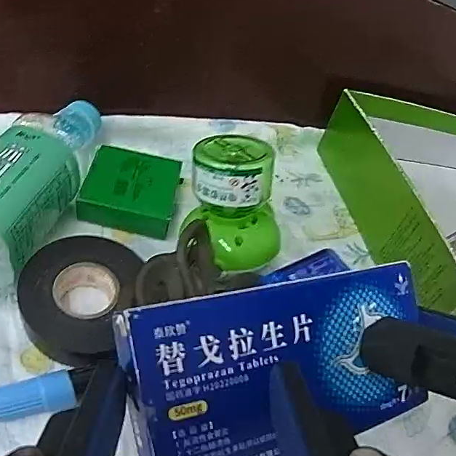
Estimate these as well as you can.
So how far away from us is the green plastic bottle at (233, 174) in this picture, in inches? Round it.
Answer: 9 in
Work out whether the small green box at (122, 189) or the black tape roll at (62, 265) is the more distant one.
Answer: The small green box
